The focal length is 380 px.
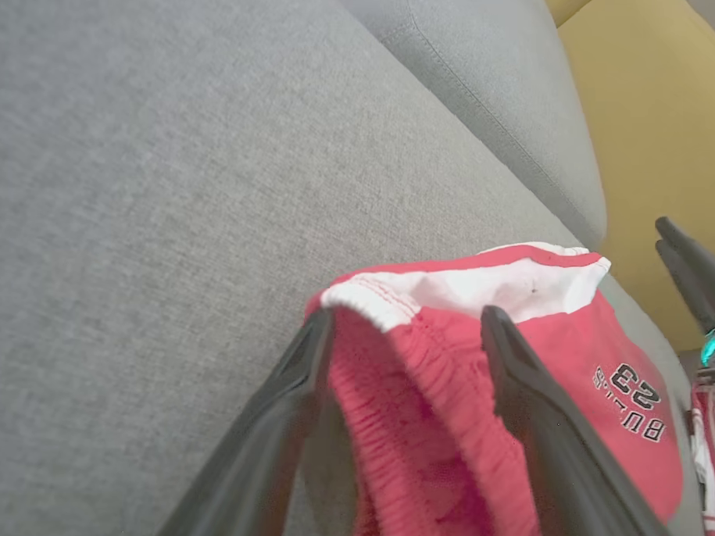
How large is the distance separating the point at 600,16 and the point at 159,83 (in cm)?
148.2

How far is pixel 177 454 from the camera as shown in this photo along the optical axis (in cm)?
10.1

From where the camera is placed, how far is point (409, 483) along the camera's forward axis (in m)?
0.103

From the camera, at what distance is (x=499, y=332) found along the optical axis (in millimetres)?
89

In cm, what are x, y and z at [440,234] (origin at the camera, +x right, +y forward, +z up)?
(4.6, 20.8, 1.9)

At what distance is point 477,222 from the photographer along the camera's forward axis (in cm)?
24.1

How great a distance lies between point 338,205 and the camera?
16.9 cm

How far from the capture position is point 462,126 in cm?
31.8

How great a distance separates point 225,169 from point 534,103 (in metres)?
0.568

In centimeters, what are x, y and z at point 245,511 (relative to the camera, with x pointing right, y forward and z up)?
(-1.7, 5.8, -3.7)

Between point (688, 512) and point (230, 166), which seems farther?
point (688, 512)

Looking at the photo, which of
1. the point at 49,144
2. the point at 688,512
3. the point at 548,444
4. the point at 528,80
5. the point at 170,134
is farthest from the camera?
the point at 528,80

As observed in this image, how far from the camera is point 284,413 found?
74mm

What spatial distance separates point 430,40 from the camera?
1.528ft

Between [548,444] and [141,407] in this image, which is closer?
[548,444]

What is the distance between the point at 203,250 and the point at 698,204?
0.815 metres

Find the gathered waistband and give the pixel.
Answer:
(412, 379)

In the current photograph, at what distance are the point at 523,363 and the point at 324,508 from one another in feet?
0.265

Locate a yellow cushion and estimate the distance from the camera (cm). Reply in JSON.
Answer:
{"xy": [685, 144], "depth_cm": 67.8}
